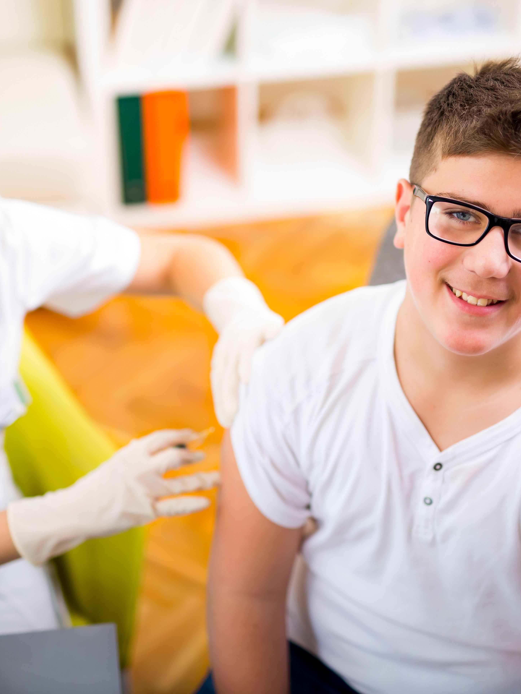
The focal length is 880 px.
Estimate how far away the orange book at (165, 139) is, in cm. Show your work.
Edges: (165, 90), (168, 202)
Actual size ≈ 35.8 cm
Apparent size = √((168 - 165)² + (202 - 90)²) = 112 px
Depth = focal length · actual size / apparent size = 880 · 35.8 / 112 = 281.3 cm
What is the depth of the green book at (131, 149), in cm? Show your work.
Edges: (129, 96), (134, 203)
Actual size ≈ 34.2 cm
Apparent size = √((134 - 129)² + (203 - 96)²) = 107 px
Depth = focal length · actual size / apparent size = 880 · 34.2 / 107 = 281.3 cm
